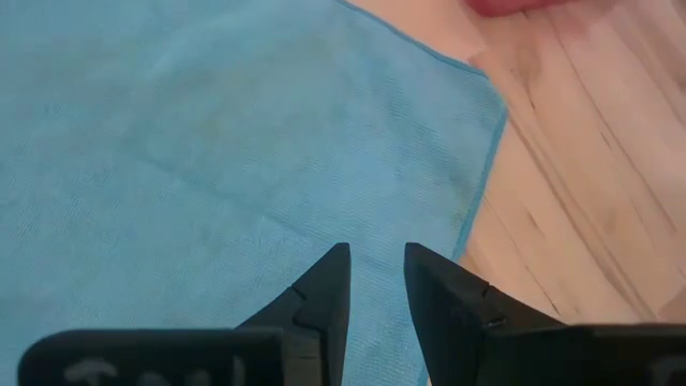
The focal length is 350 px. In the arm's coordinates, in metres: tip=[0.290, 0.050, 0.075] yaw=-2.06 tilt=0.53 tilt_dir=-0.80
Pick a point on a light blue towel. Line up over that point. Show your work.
Light blue towel: pixel (237, 133)
Going straight down, the gripper lands at: (334, 250)
Gap right in the picture ≈ -0.057 m
Gap up in the picture ≈ 0.067 m
Picture right, in the arm's axes = (cos(yaw), sin(yaw)) = (cos(-2.06), sin(-2.06)) = (-0.470, -0.883)
Picture up, in the arm's axes = (-sin(yaw), cos(yaw)) = (0.883, -0.470)
Move = gap right × picture right + gap up × picture up = -0.057 × (-0.470, -0.883) + 0.067 × (0.883, -0.470) = (0.086, 0.019) m
Target = tip + move = (0.290, 0.050) + (0.086, 0.019) = (0.376, 0.069) m
Distance to move = √(0.086² + 0.019²) = 0.088 m
Lined up to begin with (within 0.02 m)? 0.088 ≥ 0.02, so no
